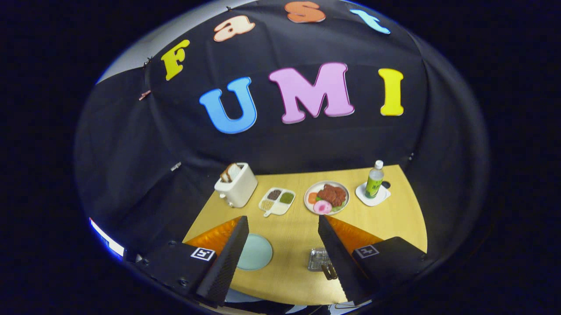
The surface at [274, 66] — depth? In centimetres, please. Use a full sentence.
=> The camera sees the surface at [274, 66] at a depth of 51.2 centimetres.
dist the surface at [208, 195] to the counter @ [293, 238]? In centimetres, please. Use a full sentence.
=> The direct distance between the surface at [208, 195] and the counter @ [293, 238] works out to 93.4 centimetres.
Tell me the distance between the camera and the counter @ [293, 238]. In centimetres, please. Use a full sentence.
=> The depth of the counter @ [293, 238] is 48.8 centimetres.
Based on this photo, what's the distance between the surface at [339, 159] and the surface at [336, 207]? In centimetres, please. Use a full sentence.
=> distance from the surface at [339, 159] to the surface at [336, 207] is roughly 37.2 centimetres
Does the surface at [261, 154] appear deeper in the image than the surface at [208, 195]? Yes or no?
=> No.
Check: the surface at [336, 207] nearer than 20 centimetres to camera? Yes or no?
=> No.
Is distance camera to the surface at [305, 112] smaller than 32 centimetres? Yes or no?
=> No.
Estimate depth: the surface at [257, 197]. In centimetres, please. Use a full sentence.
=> The range from the camera to the surface at [257, 197] is 75.2 centimetres.
